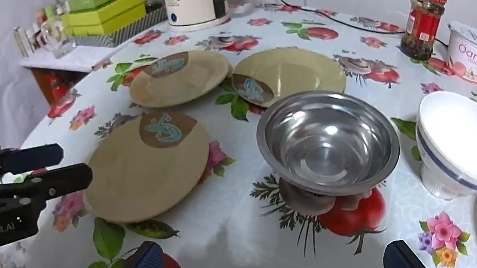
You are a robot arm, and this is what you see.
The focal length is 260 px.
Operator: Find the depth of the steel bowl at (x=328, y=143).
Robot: 27.4 centimeters
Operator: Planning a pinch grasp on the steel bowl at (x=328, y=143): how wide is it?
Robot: 12.8 centimeters
